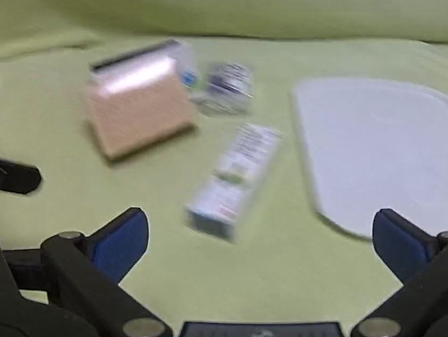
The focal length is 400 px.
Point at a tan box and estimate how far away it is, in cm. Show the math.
Location: (138, 113)
Opposite edges: (90, 124), (183, 85)
Apparent size = sqrt((183 - 90)^2 + (124 - 85)^2) = 101 px
Physical size: about 11.3 cm
Distance = focal length * physical size / apparent size = 400 * 11.3 / 101 = 44.8 cm
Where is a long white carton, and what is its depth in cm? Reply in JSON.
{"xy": [236, 181], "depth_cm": 35.5}
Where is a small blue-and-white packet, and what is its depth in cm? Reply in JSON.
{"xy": [228, 88], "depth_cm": 49.4}
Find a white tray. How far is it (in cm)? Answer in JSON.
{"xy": [401, 159], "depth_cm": 42.8}
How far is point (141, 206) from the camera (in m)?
0.36
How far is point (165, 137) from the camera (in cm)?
44.8
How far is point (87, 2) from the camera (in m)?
0.62
